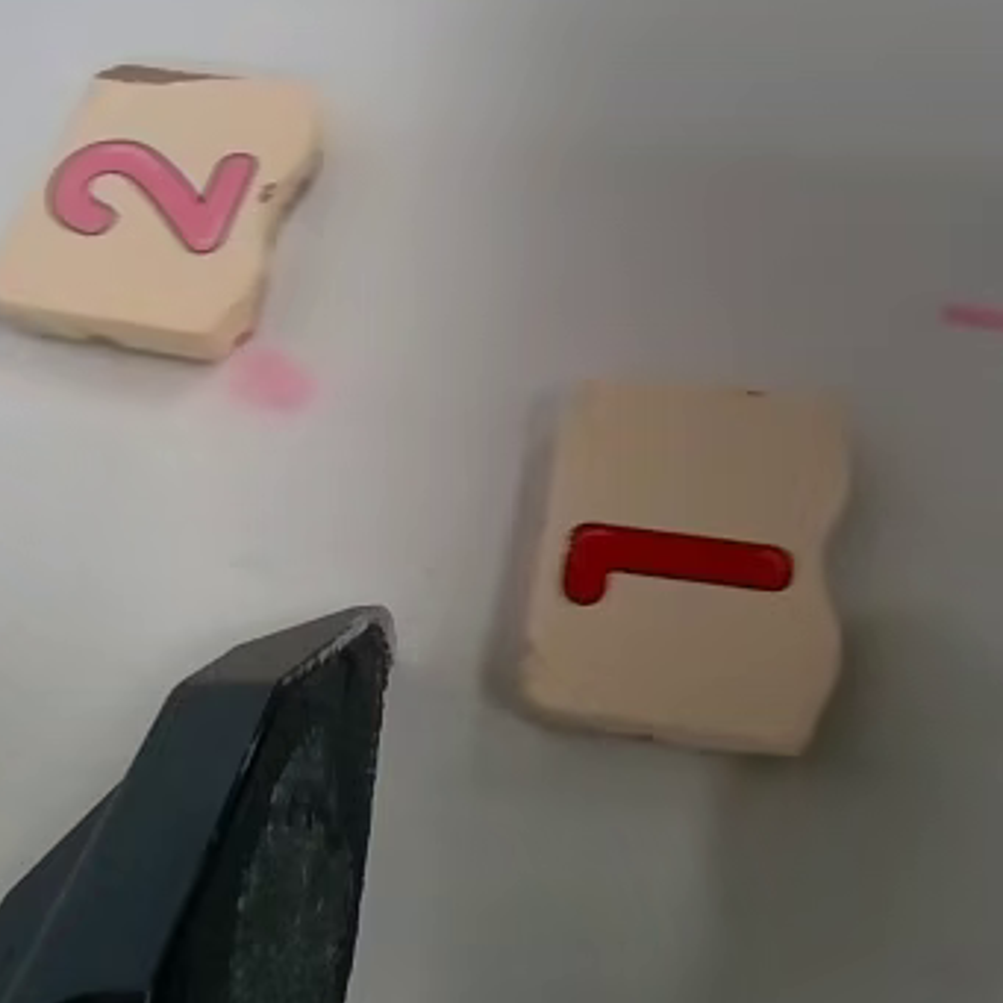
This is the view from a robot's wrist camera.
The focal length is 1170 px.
In reality, the tile is 2.7 cm wide.
Relative to the camera, the tile sits at a depth of 10.8 cm.
